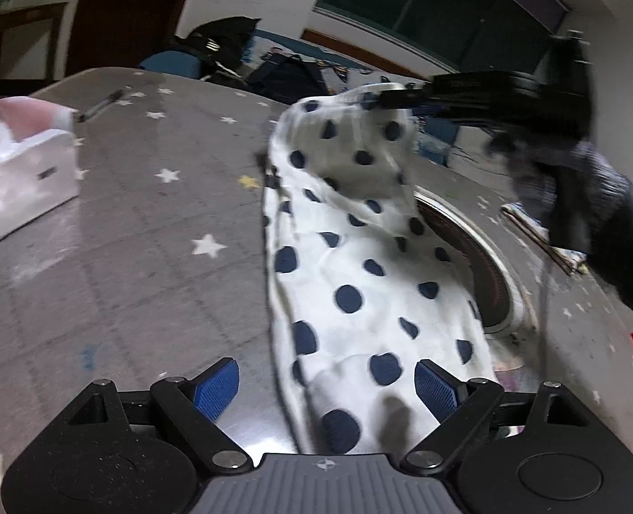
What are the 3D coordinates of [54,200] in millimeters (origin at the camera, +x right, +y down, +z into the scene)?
(-187, -44, 180)

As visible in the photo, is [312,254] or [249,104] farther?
[249,104]

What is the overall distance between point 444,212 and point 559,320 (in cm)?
22.4

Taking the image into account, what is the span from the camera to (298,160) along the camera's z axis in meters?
0.331

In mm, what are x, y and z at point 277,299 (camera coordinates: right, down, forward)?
(-24, 26, 206)

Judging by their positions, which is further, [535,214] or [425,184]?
[425,184]

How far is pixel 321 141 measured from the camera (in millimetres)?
318

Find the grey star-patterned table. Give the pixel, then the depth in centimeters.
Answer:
(145,219), 21.6 centimeters

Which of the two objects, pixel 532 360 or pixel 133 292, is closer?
pixel 133 292

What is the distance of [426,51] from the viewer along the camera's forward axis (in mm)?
2305

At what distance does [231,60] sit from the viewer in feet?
4.438

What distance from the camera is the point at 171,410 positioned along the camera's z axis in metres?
0.075

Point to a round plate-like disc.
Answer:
(473, 259)

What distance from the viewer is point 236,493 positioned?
0.154 feet

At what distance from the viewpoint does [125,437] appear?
57 millimetres

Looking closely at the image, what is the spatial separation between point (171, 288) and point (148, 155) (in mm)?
168

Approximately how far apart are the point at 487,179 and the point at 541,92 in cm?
204.0

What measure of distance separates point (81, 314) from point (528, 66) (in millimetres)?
3526

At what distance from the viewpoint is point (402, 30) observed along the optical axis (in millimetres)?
2203
